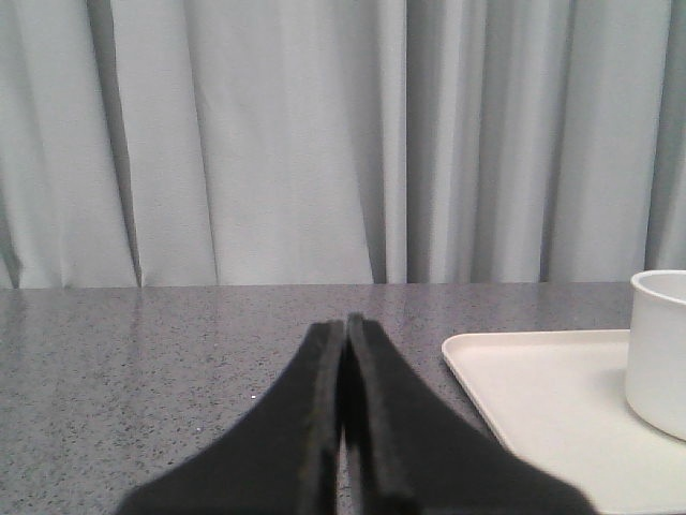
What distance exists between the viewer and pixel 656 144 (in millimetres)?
650

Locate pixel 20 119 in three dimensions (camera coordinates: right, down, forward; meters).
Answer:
(-0.353, -0.124, 0.579)

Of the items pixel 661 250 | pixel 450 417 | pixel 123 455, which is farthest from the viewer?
pixel 661 250

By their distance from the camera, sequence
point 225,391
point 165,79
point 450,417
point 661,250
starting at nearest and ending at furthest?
point 450,417, point 225,391, point 165,79, point 661,250

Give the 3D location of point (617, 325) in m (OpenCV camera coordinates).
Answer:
(0.268, 0.090, 0.519)

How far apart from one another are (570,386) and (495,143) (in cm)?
35.9

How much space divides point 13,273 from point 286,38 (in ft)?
1.356

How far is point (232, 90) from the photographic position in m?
0.606

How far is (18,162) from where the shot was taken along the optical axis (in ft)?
1.930

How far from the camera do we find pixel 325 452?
7.3 centimetres

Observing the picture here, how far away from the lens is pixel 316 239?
0.635 metres

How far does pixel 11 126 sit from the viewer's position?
0.581 metres

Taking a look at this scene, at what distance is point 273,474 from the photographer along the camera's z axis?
6.0cm

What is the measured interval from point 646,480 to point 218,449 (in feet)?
0.979

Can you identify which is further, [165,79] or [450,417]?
[165,79]

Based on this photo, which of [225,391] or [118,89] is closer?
[225,391]

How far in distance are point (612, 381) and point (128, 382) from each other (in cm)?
35.8

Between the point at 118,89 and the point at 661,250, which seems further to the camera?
the point at 661,250

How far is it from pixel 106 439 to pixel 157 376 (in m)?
0.084

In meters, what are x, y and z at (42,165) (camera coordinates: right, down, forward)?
(-0.333, -0.075, 0.586)

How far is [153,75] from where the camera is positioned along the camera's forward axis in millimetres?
563

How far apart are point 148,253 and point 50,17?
0.265 metres

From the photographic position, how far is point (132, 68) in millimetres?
558
